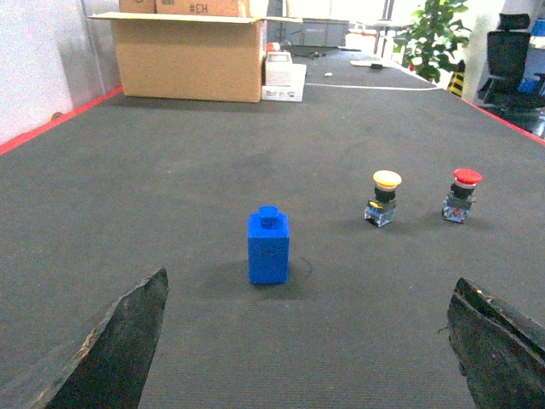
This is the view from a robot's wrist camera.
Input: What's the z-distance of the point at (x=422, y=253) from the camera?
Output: 472 millimeters.
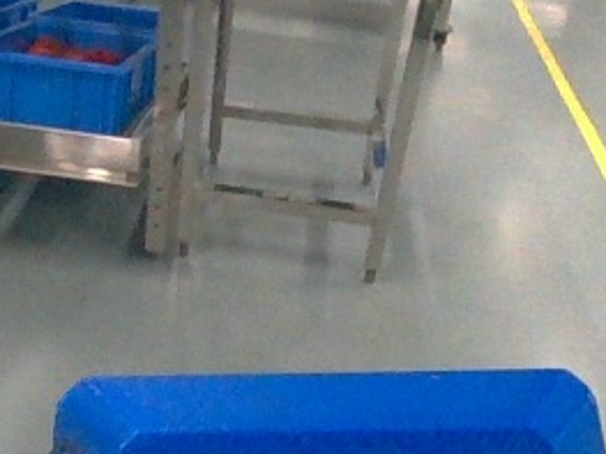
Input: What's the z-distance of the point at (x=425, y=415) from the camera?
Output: 70 millimeters.
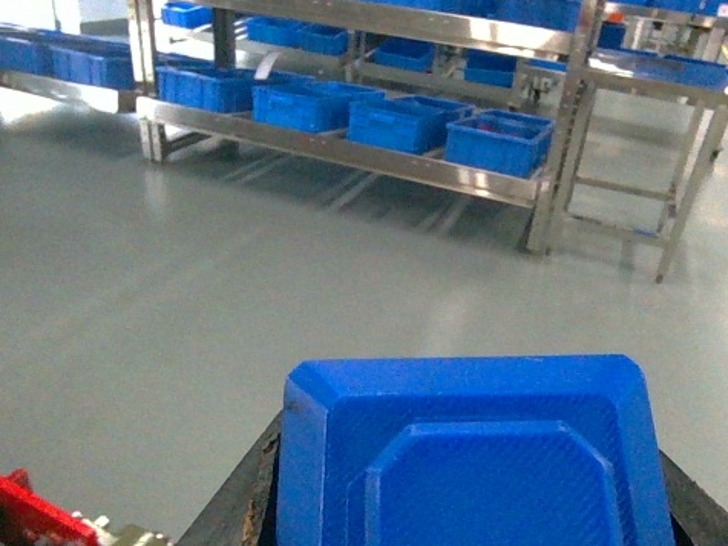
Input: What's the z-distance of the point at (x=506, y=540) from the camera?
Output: 65 millimeters.
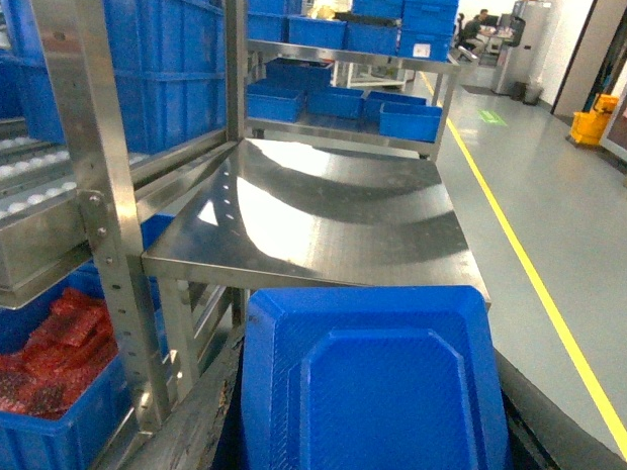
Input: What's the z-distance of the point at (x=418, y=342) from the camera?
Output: 67 millimeters.
